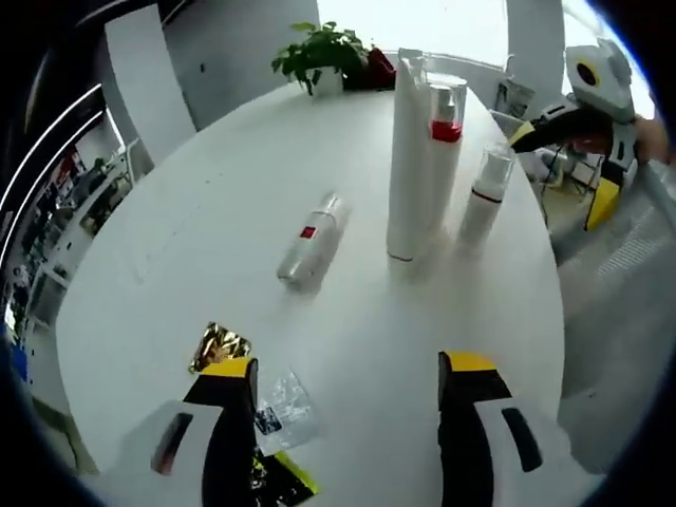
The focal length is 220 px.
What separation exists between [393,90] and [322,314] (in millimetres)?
881

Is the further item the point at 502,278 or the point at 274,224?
the point at 274,224

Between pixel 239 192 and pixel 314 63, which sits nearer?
pixel 239 192

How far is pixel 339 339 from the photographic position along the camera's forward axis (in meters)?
0.182

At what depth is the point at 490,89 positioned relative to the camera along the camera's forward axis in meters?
1.298

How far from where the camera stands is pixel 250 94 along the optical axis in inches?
82.47

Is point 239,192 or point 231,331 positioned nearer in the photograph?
point 231,331

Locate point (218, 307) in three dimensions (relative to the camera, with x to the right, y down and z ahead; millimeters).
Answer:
(-136, 60, 213)

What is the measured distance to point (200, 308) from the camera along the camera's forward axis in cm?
21.5

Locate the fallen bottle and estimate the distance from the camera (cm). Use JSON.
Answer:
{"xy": [312, 238], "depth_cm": 21.8}

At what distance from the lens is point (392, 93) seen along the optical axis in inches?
25.86

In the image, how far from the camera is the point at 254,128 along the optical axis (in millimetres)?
569

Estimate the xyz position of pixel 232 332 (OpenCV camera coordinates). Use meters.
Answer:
(-0.109, 0.079, 0.195)

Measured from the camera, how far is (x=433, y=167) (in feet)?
0.524

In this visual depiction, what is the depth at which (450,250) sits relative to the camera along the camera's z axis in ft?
0.723

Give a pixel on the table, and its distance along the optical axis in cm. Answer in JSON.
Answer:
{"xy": [201, 210], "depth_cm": 33.3}

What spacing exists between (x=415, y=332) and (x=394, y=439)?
0.312 feet

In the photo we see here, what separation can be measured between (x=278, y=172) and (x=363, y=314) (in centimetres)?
28.8

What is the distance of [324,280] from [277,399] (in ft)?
0.403
